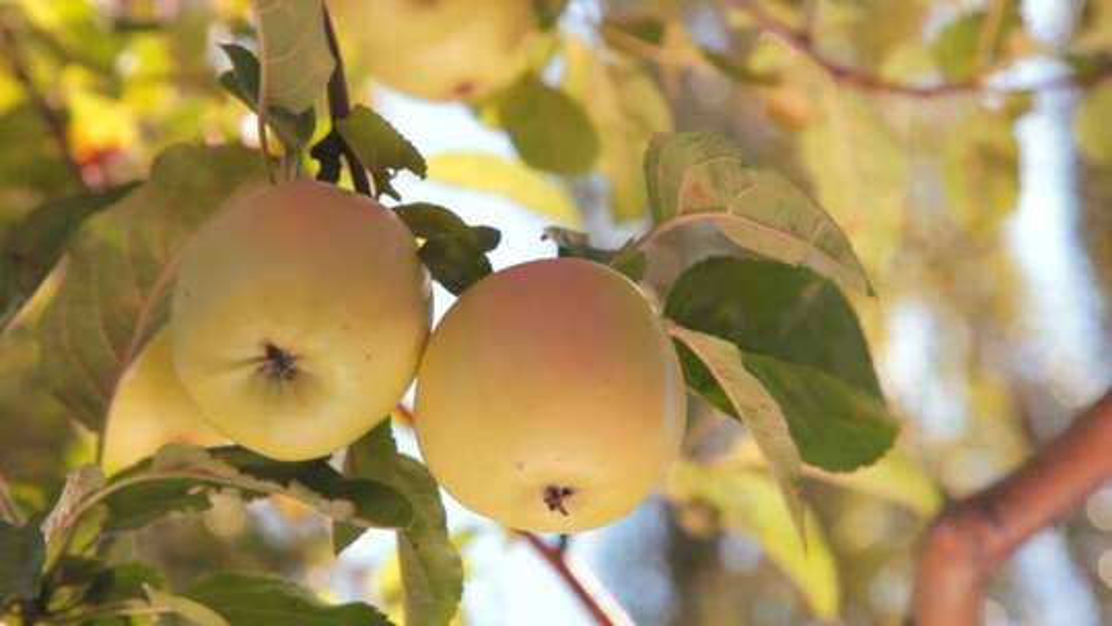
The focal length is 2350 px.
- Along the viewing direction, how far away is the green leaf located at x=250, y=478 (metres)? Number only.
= 0.599
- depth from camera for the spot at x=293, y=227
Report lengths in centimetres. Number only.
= 55.6
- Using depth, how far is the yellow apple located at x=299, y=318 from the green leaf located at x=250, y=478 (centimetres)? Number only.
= 6.5
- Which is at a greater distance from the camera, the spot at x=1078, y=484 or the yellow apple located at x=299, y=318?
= spot at x=1078, y=484
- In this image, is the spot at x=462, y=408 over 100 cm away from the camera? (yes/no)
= no
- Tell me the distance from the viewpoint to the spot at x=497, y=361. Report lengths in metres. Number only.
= 0.551
